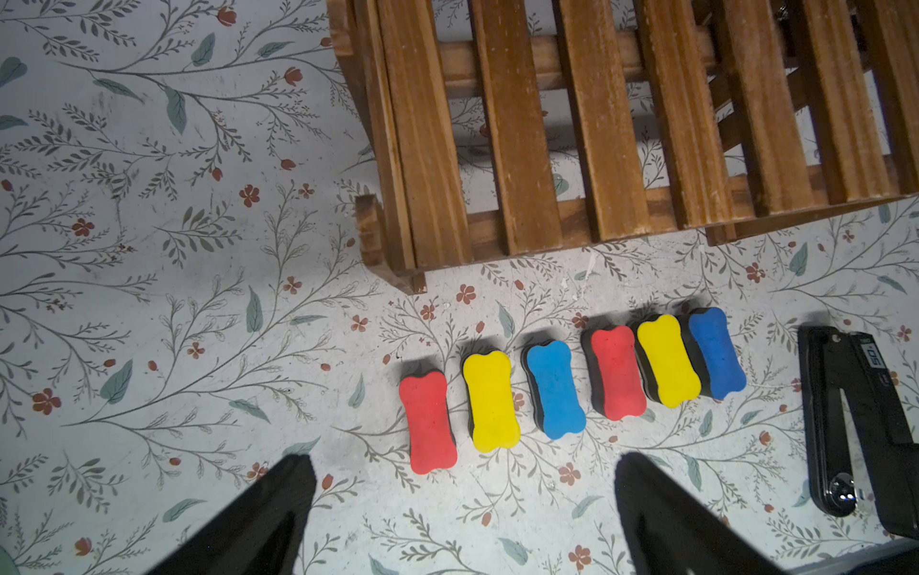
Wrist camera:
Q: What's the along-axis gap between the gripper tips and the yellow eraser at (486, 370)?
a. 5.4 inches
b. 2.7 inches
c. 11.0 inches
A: a. 5.4 inches
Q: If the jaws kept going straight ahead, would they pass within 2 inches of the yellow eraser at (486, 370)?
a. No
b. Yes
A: a. No
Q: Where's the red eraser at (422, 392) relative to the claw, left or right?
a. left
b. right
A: a. left
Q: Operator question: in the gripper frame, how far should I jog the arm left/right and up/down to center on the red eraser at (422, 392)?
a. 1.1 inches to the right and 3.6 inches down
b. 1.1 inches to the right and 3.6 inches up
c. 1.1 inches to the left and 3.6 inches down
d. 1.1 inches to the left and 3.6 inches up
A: c. 1.1 inches to the left and 3.6 inches down
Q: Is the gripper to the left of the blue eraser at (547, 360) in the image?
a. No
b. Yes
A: b. Yes
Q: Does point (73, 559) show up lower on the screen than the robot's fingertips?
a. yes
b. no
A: a. yes
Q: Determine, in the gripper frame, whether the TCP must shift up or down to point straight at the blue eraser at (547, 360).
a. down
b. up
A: a. down
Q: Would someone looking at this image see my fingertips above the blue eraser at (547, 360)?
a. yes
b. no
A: b. no
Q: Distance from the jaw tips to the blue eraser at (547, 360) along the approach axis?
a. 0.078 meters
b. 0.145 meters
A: b. 0.145 meters
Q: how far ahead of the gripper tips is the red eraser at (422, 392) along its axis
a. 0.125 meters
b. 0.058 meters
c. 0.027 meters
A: a. 0.125 meters
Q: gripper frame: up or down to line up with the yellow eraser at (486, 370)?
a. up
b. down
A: b. down
